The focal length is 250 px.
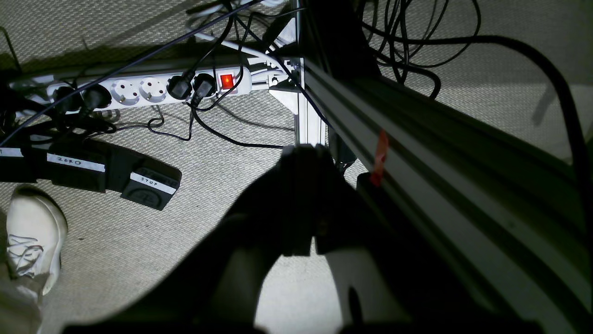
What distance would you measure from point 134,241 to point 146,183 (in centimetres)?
23.8

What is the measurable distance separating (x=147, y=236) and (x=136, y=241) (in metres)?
0.04

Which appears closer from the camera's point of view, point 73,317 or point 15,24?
point 15,24

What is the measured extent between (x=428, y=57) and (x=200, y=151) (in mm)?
621

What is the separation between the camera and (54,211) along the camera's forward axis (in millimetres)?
584

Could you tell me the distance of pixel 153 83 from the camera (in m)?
0.47

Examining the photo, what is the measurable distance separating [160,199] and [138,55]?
329 millimetres

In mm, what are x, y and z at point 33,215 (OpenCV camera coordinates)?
(-608, 105, 559)

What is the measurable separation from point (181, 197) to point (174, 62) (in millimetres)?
344

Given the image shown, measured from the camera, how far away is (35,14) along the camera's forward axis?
444 mm

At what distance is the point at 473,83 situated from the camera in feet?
2.29

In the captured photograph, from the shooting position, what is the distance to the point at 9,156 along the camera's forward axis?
49.7cm

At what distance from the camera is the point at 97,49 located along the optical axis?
49.0 centimetres

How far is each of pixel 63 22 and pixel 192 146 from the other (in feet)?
1.05

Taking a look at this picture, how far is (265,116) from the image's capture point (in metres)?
0.60

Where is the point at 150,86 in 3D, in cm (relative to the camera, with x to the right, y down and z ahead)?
(-28.8, -15.8, 47.7)

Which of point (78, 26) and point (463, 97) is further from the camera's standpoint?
point (463, 97)

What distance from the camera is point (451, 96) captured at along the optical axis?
0.71 m

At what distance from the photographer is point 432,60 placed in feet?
2.12

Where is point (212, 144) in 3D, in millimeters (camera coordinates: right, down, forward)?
(-215, -60, 611)

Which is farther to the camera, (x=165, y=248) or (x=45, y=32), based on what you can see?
(x=165, y=248)
